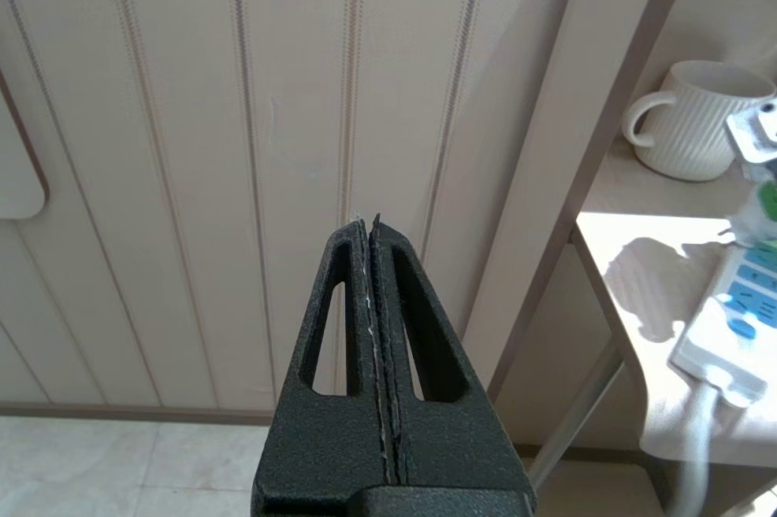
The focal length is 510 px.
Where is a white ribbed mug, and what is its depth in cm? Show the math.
Position in the image: (711, 88)
Endpoints: (657, 171), (725, 63)
Apparent size = sqrt((725 - 657)^2 + (171 - 63)^2) = 128 px
Real size ≈ 11.6 cm
Depth = focal length * real size / apparent size = 510 * 11.6 / 128 = 46.2 cm
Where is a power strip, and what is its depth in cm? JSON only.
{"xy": [735, 338], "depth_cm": 32.3}
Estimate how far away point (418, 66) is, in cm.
53.6
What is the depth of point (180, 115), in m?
0.580
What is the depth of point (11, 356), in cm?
89.6
